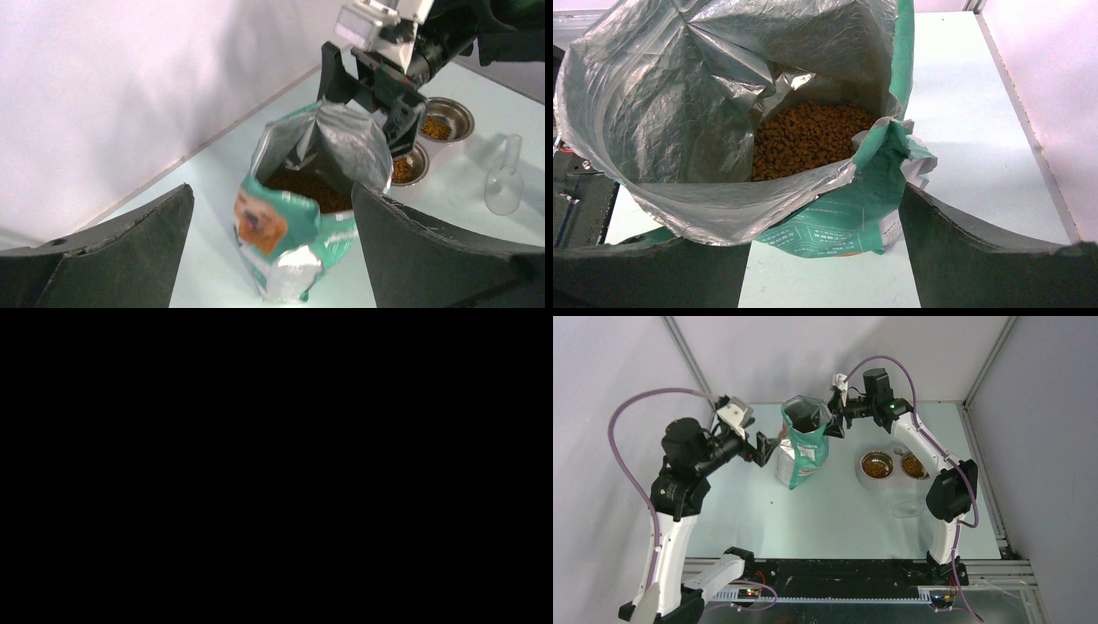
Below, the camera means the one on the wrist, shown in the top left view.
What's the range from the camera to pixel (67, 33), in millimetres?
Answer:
Estimated at 430 mm.
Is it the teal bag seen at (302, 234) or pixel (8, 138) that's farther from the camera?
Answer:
Pixel (8, 138) is further.
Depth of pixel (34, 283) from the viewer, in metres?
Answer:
Depth: 0.053 m.
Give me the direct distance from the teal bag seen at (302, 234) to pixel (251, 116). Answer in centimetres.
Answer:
Just about 55.7 cm.
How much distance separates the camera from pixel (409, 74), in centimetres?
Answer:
That's 26.6 cm.
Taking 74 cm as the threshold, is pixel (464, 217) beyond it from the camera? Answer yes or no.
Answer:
no
